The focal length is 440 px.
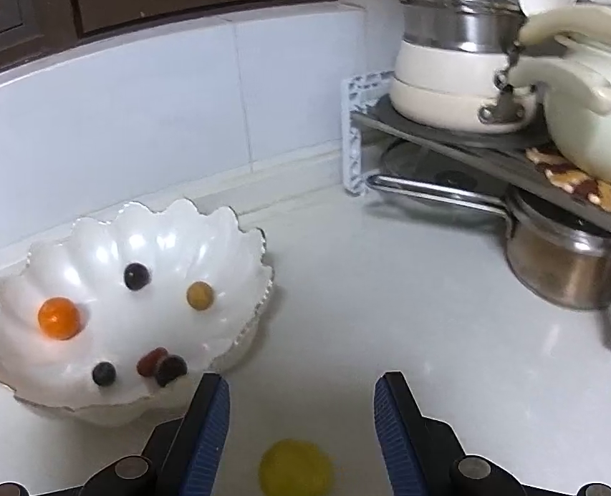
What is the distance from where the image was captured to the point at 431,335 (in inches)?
15.15

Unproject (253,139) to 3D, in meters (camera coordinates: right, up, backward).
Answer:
(-0.067, 0.141, -0.555)

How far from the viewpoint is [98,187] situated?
0.483 m

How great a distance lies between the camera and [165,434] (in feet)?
0.295

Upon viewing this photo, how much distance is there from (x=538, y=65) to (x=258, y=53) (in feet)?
1.066

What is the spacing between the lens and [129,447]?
30.2 cm

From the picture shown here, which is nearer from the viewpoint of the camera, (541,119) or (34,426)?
(34,426)

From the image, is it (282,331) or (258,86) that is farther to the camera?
(258,86)

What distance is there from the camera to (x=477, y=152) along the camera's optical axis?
407 mm

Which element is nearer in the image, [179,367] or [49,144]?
[179,367]

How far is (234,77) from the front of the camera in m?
0.500

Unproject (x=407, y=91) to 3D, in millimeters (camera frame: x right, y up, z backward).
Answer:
(110, 170, -450)

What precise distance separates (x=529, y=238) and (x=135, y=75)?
1.486ft

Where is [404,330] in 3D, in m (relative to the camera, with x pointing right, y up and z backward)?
(0.091, -0.075, -0.394)

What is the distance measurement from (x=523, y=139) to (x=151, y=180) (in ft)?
1.404

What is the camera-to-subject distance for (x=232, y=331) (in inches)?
14.59

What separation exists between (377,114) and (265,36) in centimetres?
16.7

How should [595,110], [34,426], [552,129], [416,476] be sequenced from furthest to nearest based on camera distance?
[552,129]
[34,426]
[595,110]
[416,476]

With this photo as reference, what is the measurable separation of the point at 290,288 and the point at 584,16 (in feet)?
1.264

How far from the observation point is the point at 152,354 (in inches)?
13.90

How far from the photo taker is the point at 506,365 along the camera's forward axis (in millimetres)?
347

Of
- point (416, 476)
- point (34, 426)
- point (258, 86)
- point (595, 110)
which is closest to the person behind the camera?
point (416, 476)

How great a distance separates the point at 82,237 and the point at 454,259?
421 millimetres
